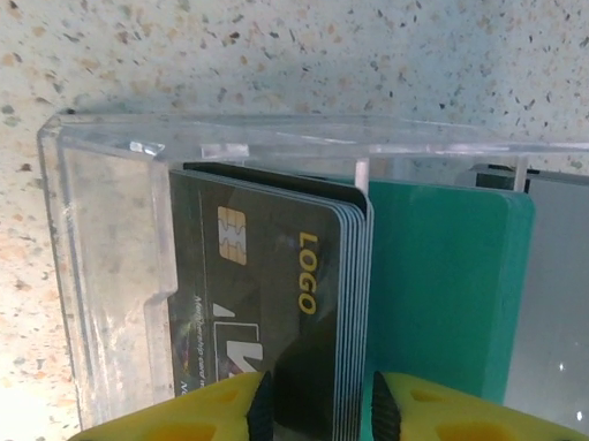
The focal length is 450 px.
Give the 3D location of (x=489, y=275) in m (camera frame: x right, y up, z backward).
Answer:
(0.037, -0.010, -0.083)

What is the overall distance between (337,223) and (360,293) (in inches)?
0.51

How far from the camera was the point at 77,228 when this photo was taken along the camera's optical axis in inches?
4.29

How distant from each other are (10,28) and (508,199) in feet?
0.341

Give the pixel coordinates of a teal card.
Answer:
(442, 293)

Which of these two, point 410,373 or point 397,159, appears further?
point 397,159

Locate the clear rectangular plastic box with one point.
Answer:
(108,280)

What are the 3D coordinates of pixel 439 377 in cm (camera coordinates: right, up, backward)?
(3.0, -3.3, -9.2)

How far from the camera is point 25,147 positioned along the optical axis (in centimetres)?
10.1

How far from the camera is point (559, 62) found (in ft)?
0.533

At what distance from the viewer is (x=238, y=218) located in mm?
84

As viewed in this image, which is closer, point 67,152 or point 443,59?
point 67,152

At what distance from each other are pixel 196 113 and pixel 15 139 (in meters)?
0.040

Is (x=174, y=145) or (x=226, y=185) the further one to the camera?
(x=174, y=145)

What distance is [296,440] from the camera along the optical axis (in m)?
0.085

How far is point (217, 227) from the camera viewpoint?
89mm

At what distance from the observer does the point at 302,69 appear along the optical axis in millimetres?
122

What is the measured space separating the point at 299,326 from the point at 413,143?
0.084 meters

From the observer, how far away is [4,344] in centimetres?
10.9
